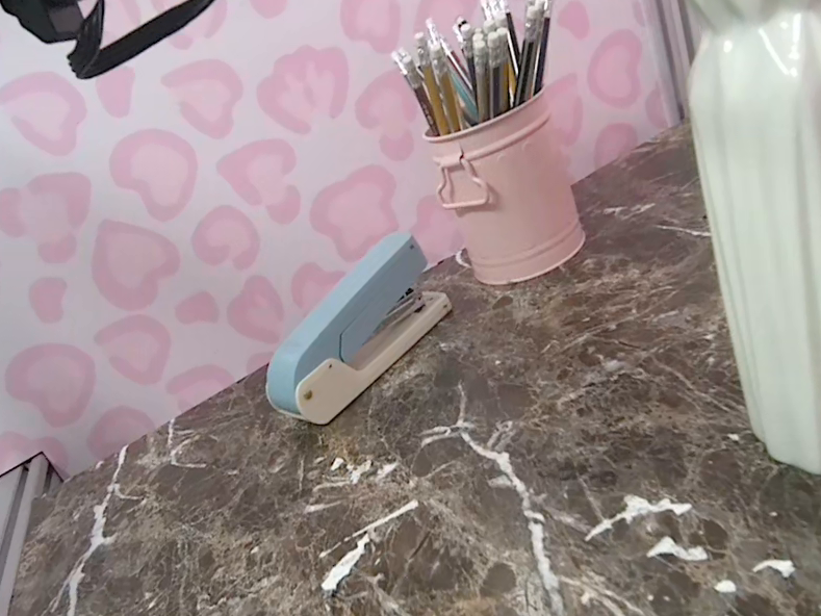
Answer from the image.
(1) The pink pen cup near (502, 168) less wide than 4 cm? Write 1 for yes and 0 for no.
Solution: 0
(2) The blue stapler near (370, 319) width (cm)?
Solution: I'd put it at 6.3 cm.
(3) How long is it, the blue stapler near (370, 319) (cm)?
Solution: I'd say 14.5 cm.
(4) The white ribbed vase near (793, 85) or the pink pen cup near (502, 168): which one is farther away from the camera?
Solution: My answer is the pink pen cup.
